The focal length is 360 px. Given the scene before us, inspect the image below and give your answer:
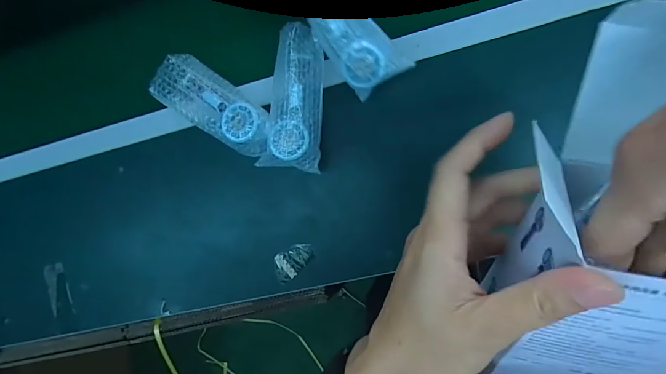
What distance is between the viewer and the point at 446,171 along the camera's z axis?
187 mm

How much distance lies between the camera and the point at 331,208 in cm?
56.9

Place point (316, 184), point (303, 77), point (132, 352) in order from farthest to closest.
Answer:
point (132, 352) → point (316, 184) → point (303, 77)

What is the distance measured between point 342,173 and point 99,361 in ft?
4.010

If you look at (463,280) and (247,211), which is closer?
(463,280)

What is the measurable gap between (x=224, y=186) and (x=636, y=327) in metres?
0.539

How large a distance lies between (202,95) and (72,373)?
118.4 centimetres

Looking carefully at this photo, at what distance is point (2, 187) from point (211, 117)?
0.408m

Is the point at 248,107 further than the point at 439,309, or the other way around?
the point at 248,107

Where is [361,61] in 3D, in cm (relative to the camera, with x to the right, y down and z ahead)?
(3.6, -15.7, 44.5)

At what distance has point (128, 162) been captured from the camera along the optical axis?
1.914ft

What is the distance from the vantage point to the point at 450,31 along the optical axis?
21.57 inches

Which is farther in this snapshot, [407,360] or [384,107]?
[384,107]

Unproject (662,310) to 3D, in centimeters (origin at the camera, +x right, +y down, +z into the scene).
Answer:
(14.3, 5.3, 15.5)

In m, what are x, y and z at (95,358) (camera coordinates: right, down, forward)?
(-0.806, 0.581, 1.211)

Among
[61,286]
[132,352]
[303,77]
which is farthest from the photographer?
[132,352]

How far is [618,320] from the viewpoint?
0.539 feet

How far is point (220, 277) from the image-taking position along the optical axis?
623 mm

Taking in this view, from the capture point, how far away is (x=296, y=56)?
0.470 m

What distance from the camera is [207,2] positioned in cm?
112.9

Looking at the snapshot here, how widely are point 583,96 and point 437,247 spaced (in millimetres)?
108

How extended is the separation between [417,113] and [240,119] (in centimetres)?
25.5

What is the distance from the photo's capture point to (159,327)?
62.4 cm
